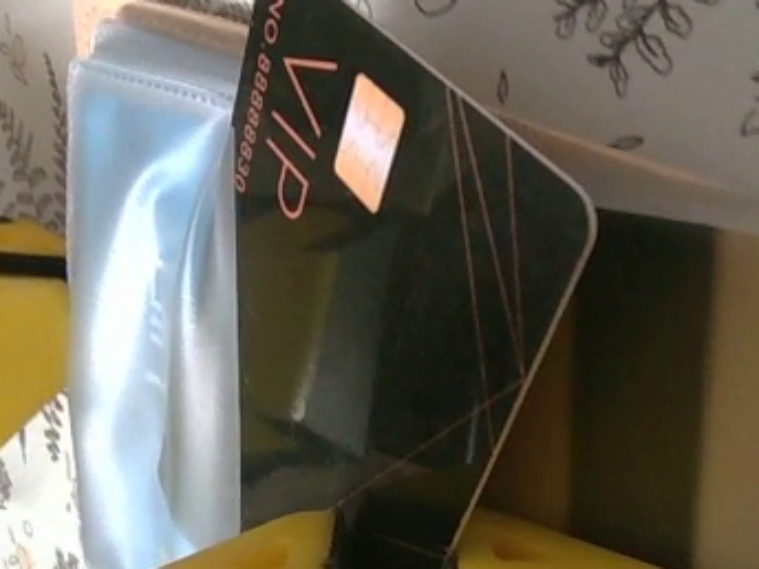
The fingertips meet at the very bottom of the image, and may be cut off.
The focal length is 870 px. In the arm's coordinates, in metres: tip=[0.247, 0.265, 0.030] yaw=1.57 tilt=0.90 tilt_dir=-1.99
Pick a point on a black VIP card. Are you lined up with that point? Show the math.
Black VIP card: at (413, 248)
Spot straight below the gripper: (390, 548)
Error right in the picture ≈ 0.011 m
Error up in the picture ≈ 0.035 m
Picture right, in the arm's axes = (cos(yaw), sin(yaw)) = (cos(1.57), sin(1.57)) = (0.001, 1.000)
Picture up, in the arm's axes = (-sin(yaw), cos(yaw)) = (-1.000, 0.001)
Move = error right * picture right + error up * picture up = 0.011 * (0.001, 1.000) + 0.035 * (-1.000, 0.001) = (-0.035, 0.011) m
Target = tip + move = (0.247, 0.265) + (-0.035, 0.011) = (0.212, 0.276) m
Length of the move = sqrt((-0.035)^2 + 0.011^2) = 0.037 m
Lined up (within 0.02 m)? 0.037 >= 0.02, so no
